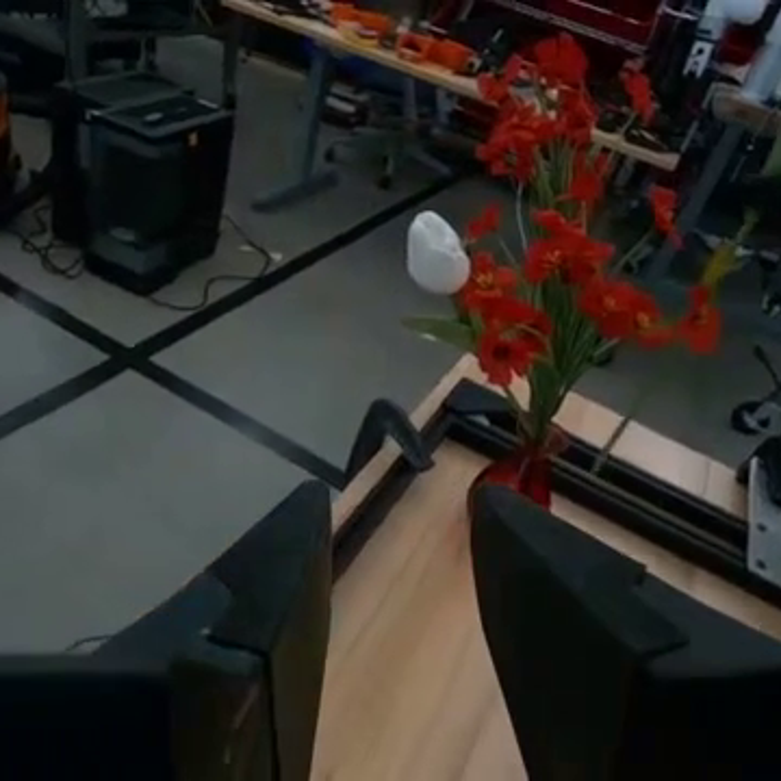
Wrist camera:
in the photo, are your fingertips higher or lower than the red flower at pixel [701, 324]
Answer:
lower
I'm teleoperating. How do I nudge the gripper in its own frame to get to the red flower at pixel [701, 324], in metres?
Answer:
right 0.182; down 0.038; forward 0.277
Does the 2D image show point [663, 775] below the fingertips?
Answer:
yes
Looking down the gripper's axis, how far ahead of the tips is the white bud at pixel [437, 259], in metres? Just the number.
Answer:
0.282
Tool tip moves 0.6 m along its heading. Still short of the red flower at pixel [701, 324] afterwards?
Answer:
no
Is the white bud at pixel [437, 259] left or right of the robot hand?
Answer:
right
